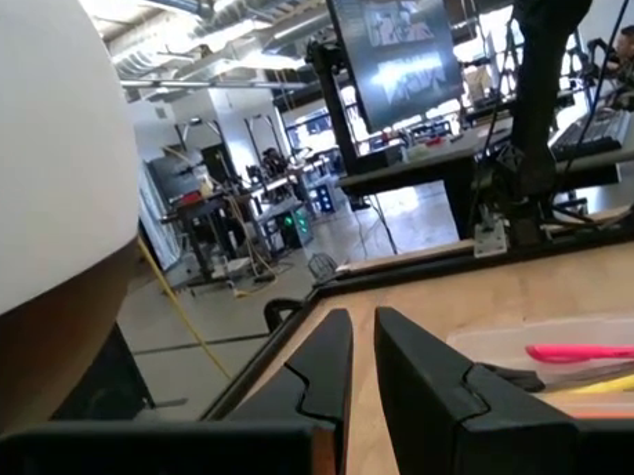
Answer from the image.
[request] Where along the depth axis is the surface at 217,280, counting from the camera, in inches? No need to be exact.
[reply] 185in
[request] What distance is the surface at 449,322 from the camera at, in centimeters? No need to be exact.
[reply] 59cm
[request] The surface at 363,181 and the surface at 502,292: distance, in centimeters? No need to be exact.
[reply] 75cm
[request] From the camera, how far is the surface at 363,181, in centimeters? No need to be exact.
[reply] 133cm
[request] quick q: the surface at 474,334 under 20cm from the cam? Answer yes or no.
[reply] no
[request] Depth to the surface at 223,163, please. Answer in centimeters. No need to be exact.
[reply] 478cm
